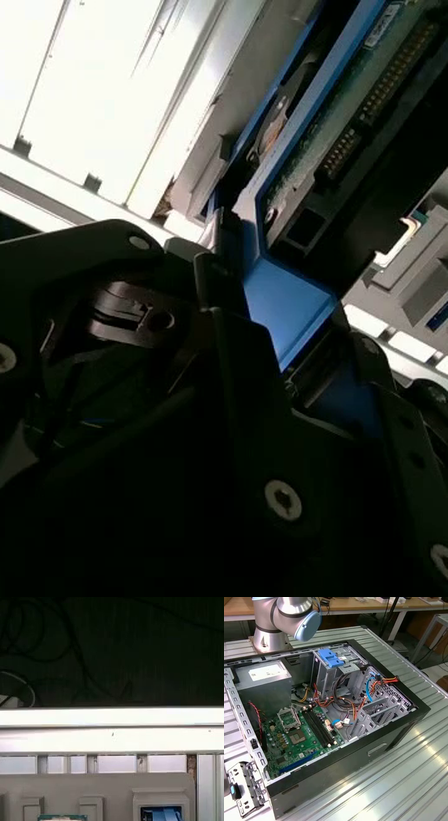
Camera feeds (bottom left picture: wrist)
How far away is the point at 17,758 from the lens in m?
0.281

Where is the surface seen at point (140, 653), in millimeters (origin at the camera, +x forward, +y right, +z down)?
(1114, 95, -173)

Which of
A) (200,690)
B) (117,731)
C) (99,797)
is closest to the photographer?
(99,797)

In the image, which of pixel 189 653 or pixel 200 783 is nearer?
pixel 200 783

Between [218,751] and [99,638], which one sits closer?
[218,751]

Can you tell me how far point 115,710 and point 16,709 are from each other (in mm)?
79

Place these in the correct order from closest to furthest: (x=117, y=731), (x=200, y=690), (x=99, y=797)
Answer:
1. (x=99, y=797)
2. (x=117, y=731)
3. (x=200, y=690)

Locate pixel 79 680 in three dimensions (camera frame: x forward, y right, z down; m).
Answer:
(1.131, -0.100, -0.090)

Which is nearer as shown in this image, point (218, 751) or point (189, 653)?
point (218, 751)

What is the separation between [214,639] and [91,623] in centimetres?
39.6

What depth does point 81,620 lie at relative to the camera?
1.147 m

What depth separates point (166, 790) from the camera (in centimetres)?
25.3

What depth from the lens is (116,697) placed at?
1.110 metres

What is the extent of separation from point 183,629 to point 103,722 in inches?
35.48

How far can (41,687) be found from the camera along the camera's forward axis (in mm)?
1145

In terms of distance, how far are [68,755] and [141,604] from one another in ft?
3.069

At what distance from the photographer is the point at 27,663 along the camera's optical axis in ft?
3.803

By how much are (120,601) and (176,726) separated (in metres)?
0.935

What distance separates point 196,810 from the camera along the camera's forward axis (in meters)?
0.263

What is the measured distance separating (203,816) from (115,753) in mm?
87

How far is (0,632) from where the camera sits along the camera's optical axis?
1.182 meters

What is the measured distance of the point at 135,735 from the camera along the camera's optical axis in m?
0.273

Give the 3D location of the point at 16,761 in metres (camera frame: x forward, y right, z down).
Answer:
(0.280, -0.076, 0.042)
